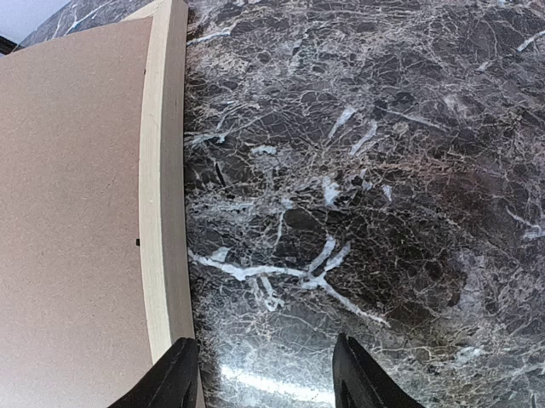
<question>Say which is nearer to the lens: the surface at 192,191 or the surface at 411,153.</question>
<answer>The surface at 411,153.</answer>
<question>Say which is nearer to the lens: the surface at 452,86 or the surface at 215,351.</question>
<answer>The surface at 452,86.</answer>
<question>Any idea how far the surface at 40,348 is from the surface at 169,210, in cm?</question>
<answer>14.8cm.</answer>
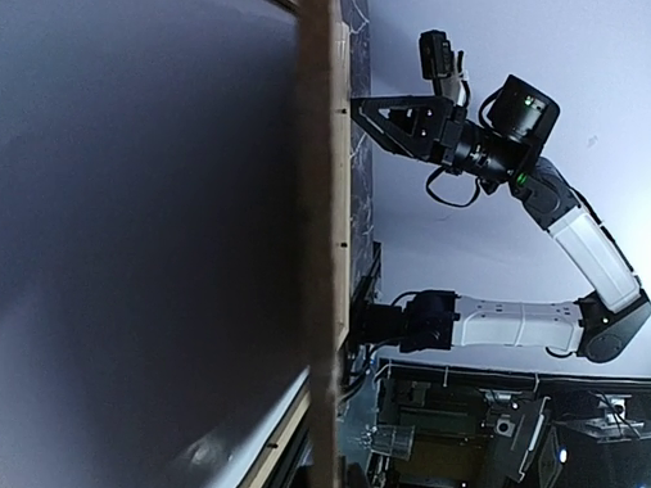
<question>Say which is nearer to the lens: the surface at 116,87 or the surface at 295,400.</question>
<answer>The surface at 116,87.</answer>
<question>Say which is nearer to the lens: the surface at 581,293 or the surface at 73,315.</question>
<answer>The surface at 73,315.</answer>
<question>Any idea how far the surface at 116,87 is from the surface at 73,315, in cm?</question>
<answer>8.3cm.</answer>
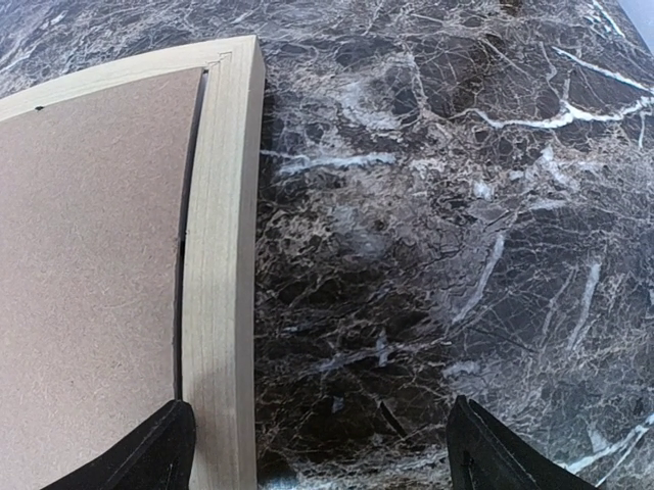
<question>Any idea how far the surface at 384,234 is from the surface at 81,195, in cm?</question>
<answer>12.4cm.</answer>
